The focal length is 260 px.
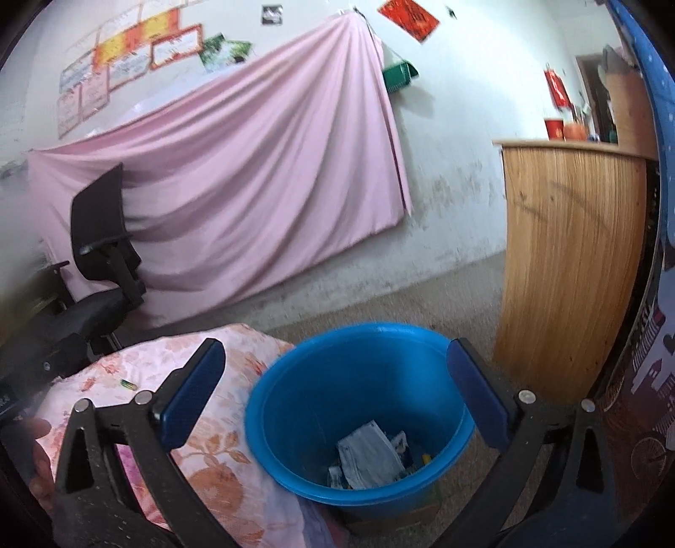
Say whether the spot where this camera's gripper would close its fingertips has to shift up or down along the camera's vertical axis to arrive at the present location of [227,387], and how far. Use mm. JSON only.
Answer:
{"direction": "down", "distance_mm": 106}

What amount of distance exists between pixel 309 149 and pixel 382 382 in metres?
0.946

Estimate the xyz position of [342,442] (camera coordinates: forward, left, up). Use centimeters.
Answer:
(40.4, -1.8, -32.6)

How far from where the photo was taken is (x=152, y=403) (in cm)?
5.6

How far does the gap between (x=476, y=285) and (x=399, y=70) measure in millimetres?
1156

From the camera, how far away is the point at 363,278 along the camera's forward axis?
1325 mm

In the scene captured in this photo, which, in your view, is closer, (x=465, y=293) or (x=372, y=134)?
(x=372, y=134)

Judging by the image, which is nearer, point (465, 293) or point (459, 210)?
point (465, 293)

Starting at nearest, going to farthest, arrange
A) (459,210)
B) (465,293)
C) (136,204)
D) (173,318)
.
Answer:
1. (136,204)
2. (173,318)
3. (465,293)
4. (459,210)

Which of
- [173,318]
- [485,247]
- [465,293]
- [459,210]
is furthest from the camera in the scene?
[485,247]

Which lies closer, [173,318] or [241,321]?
[173,318]

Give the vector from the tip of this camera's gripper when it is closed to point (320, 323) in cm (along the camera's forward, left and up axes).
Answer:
(113.1, 6.1, -23.5)

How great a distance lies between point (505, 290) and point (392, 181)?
709 millimetres

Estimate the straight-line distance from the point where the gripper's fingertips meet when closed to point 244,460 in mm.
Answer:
183

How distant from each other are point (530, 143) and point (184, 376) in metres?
0.679

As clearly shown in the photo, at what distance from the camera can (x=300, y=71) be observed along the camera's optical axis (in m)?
0.901

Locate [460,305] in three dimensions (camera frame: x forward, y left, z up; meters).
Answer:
(1.130, -0.615, -0.179)

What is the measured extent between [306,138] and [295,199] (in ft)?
0.896

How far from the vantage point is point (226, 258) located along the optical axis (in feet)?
3.462

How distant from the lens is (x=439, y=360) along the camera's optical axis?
30.7 centimetres

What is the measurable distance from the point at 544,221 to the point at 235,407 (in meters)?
0.697

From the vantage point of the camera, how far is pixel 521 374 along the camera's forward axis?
0.611 m

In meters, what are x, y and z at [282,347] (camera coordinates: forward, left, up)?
(0.422, 0.087, -0.136)

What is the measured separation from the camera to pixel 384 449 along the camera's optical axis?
372 millimetres

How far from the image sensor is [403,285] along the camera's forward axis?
1406 mm

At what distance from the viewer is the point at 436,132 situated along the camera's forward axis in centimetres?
118.1

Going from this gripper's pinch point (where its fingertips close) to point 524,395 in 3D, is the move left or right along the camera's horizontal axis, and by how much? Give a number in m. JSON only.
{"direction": "right", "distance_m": 0.063}
